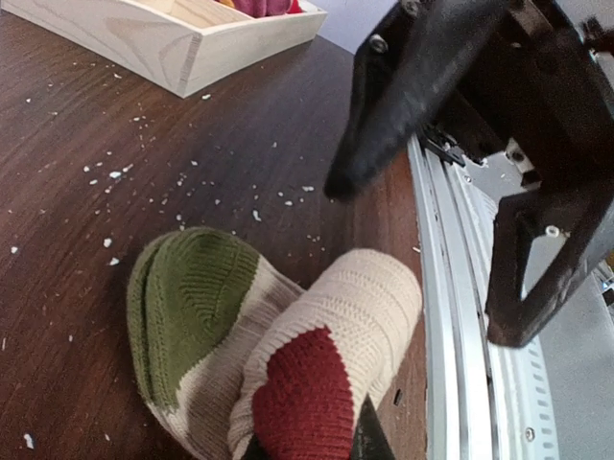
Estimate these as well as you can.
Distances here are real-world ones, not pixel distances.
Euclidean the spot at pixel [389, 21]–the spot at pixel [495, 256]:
93 millimetres
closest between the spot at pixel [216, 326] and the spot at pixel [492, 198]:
the spot at pixel [216, 326]
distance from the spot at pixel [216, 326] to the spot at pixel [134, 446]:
52 millimetres
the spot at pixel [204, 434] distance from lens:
82 millimetres
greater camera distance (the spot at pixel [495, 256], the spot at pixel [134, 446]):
the spot at pixel [495, 256]
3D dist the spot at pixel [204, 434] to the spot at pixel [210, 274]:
55 millimetres
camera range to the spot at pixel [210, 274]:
110 millimetres
